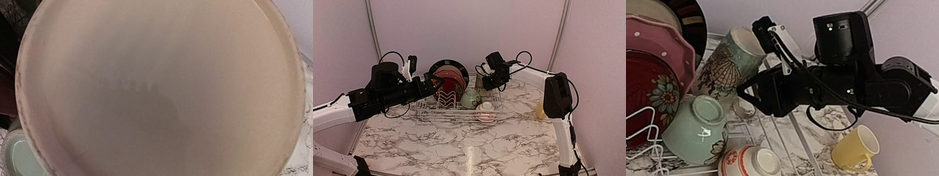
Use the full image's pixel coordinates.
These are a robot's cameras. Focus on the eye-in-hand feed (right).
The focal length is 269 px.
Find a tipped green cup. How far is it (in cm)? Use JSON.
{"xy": [697, 132], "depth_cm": 37.3}
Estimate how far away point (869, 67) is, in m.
0.325
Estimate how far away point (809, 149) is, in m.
0.616
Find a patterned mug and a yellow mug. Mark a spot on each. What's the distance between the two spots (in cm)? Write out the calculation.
Patterned mug: at (724, 64), depth ≈ 43.0 cm
Yellow mug: at (853, 150), depth ≈ 61.4 cm
Difference in the image plane ≈ 30.4 cm
Depth difference = 61.4 - 43.0 = 18.4 cm
Distance = √(difference in the image plane² + depth difference²) = √(30.4² + 18.4²) = 35.5 cm
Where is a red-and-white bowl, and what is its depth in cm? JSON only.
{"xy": [751, 174], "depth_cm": 38.1}
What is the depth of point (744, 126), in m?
0.536
